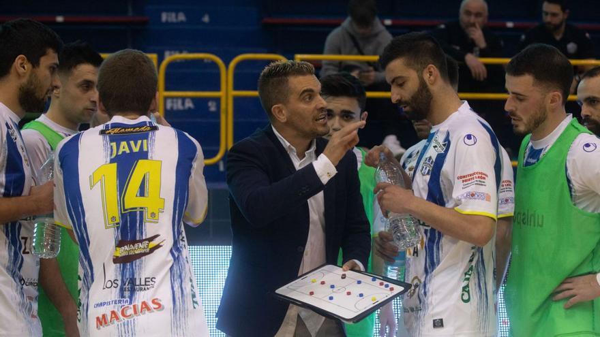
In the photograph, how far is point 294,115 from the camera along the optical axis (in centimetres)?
824

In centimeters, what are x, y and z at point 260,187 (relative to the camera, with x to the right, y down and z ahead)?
(-20, 9, 745)

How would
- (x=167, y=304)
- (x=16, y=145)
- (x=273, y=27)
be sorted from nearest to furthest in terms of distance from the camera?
(x=167, y=304)
(x=16, y=145)
(x=273, y=27)

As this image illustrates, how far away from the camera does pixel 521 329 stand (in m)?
7.89

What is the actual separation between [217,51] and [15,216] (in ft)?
52.8

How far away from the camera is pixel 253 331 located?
7766 millimetres

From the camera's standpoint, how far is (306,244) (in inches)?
317

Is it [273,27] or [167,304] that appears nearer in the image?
[167,304]

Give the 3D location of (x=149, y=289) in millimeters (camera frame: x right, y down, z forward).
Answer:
(-638, 515, 6434)

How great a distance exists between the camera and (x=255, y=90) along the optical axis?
73.8 ft

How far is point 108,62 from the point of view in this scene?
23.0 feet

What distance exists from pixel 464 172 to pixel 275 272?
1.22 m

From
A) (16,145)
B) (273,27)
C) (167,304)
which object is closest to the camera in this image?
(167,304)

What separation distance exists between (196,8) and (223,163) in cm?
448

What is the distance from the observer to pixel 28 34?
7895 millimetres

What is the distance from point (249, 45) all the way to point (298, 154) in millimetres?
15648

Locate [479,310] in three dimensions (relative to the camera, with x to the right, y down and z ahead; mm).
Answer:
(874, 690, 7375)

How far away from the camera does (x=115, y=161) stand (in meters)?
6.65

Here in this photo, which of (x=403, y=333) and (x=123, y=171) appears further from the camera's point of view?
(x=403, y=333)

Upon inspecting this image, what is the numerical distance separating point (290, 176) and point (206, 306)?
4695 mm

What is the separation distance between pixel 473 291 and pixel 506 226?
907 millimetres

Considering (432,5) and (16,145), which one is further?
(432,5)

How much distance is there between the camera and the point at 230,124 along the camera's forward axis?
1602cm
